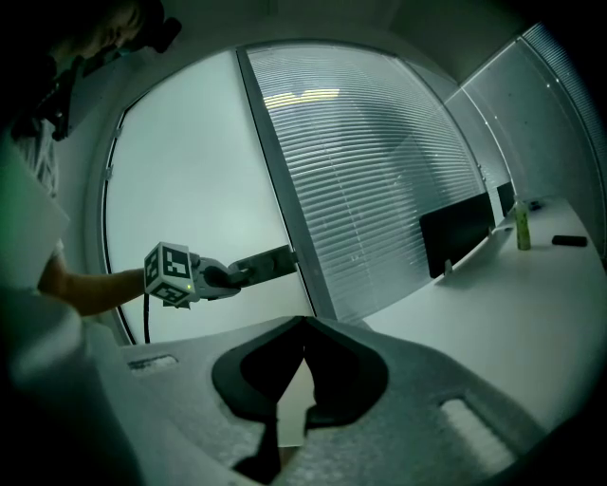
<question>How far is the handle at (266, 264) from me, looking through this camera? Measure in cm. Number only.</question>
<answer>32.8</answer>
<question>How far is the spot at pixel (340, 187) from me, looking through this camera? Measure in cm. Number only.</question>
<answer>43.5</answer>
<question>How far is the spot at pixel (374, 258) from me, looking through this camera? Measure in cm. Number only.</question>
<answer>43.3</answer>
<question>How far is the spot at pixel (292, 292) from me, looking through this camera? Measure in cm. Number only.</question>
<answer>41.9</answer>
